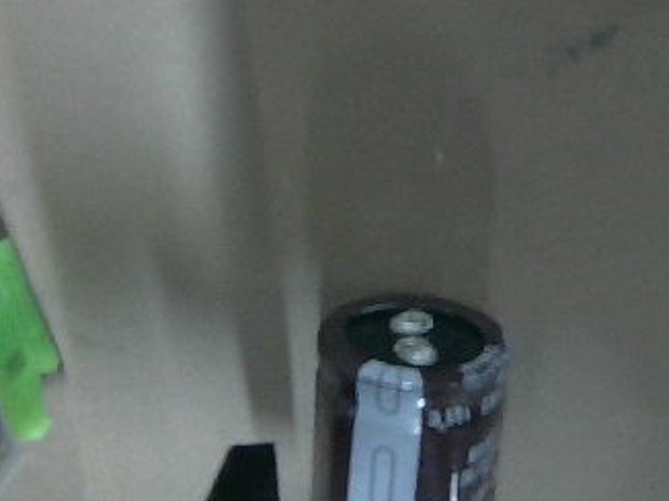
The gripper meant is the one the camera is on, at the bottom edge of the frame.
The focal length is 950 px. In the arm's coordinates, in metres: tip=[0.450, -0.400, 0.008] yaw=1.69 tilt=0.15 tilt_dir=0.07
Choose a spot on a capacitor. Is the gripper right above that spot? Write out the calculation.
Capacitor: pixel (413, 368)
Where the gripper would land: (504, 449)
Offset right in the image ≈ -0.015 m
Offset up in the image ≈ 0.030 m
Image right, in the arm's axes = (cos(yaw), sin(yaw)) = (cos(1.69), sin(1.69)) = (-0.119, 0.993)
Image up, in the arm's axes = (-sin(yaw), cos(yaw)) = (-0.993, -0.119)
Move = offset right · image right + offset up · image up = -0.015 · (-0.119, 0.993) + 0.030 · (-0.993, -0.119) = (-0.028, -0.018) m
Goal = tip + move = (0.450, -0.400) + (-0.028, -0.018) = (0.422, -0.418) m
Length of the move = √((-0.028)² + (-0.018)²) = 0.033 m
Lined up (within 0.02 m)? 0.033 ≥ 0.02, so no
